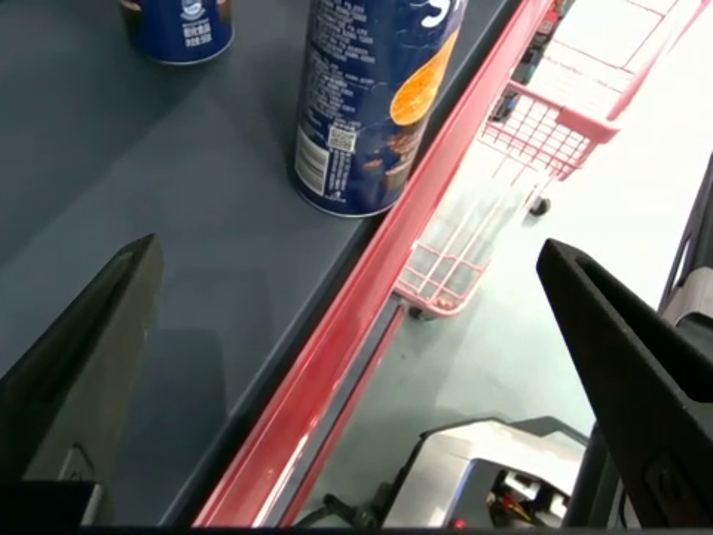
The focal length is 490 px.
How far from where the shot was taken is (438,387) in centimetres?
122.9

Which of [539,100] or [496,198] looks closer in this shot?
[539,100]

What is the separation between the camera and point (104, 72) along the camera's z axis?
0.287m

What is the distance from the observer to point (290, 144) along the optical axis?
0.282m

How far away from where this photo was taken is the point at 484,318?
4.403ft

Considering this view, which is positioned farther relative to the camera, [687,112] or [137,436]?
[687,112]

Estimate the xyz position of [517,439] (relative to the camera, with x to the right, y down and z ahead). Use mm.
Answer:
(309, 334, 965)

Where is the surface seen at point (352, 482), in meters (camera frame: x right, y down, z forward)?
(-0.011, 0.482, 1.081)

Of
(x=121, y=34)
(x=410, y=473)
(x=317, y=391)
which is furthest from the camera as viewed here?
(x=410, y=473)

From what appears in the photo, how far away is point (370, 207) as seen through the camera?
0.846 ft

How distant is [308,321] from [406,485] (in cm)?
74.6

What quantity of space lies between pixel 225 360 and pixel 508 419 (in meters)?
1.153

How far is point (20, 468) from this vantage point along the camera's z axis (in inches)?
2.40

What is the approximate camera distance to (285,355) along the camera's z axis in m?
0.220

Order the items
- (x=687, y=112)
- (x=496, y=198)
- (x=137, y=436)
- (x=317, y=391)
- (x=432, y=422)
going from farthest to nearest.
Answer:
(x=687, y=112)
(x=496, y=198)
(x=432, y=422)
(x=317, y=391)
(x=137, y=436)

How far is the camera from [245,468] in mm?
192

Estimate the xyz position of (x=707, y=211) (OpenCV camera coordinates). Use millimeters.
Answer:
(329, -52, 486)

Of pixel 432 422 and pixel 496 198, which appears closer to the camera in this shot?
pixel 432 422

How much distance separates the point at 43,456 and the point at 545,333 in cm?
140.9

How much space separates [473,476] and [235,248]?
82.5 centimetres

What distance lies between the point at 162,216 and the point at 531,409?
3.943 feet

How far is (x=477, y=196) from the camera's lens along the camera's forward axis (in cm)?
150.9

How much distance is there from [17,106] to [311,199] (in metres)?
0.181
